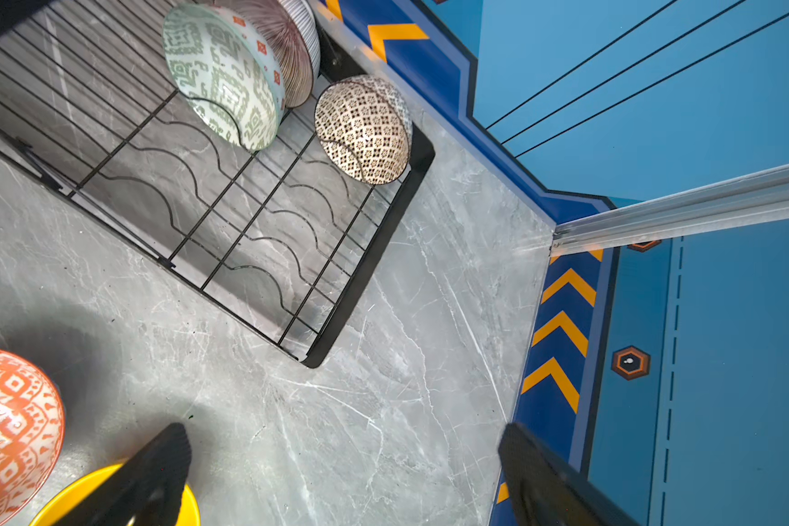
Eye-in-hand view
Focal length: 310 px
Operator: Toward the pink bowl @ [297, 42] in the image: is the rack @ [370, 264] moved up or down? Format: JSON
Robot: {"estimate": "up"}
Operator: Would the green bowl @ [227, 75] remain out of reach after the fingertips travel 70 cm straight toward it? Format: JSON
Robot: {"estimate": false}
Operator: In terms of the image's left and right, which way does the green bowl @ [227, 75] go to reach the rack @ [370, 264]? Format: JSON
Robot: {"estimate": "right"}
Operator: Seen from the wrist camera, is moving the green bowl @ [227, 75] toward the dotted bowl @ [363, 132] a move to the right or to the left? Format: JSON
Robot: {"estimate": "right"}
Operator: Along the image's horizontal axis, which side of the jaws does the pink bowl @ [297, 42] fall on? Format: JSON
Robot: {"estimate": "left"}
